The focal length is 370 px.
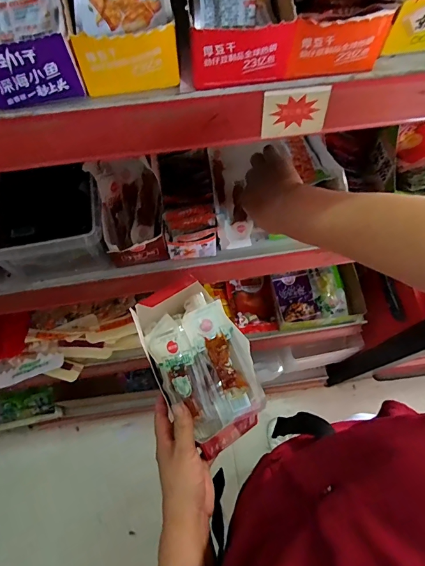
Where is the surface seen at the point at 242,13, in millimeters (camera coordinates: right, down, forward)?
(23, -207, 281)

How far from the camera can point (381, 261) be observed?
318 mm

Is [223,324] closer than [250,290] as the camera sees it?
Yes

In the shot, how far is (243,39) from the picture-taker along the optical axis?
0.263 meters

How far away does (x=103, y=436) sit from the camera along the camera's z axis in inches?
53.08

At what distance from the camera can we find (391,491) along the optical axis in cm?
19.7

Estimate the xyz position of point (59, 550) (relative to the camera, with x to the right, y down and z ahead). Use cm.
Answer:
(-51.1, 89.1, 121.7)

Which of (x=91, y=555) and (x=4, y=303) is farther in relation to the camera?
(x=91, y=555)

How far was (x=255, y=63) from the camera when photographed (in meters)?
0.279

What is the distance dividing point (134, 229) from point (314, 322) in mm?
470

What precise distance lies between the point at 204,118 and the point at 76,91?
0.331ft

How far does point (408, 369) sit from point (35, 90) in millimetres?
1086

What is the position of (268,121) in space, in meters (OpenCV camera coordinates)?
(0.047, -0.134, 0.303)

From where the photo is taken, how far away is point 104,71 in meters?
0.276

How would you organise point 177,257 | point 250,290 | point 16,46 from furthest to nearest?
point 250,290, point 177,257, point 16,46

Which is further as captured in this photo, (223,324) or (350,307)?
(350,307)

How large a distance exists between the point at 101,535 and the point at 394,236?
1434mm

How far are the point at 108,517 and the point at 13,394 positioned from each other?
58.5 cm

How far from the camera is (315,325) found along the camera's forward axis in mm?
805

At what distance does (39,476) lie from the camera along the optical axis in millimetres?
1262

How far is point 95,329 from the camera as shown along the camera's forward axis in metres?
0.781

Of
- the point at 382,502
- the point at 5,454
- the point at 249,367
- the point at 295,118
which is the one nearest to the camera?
the point at 382,502

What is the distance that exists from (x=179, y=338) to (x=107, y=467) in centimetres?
114.8
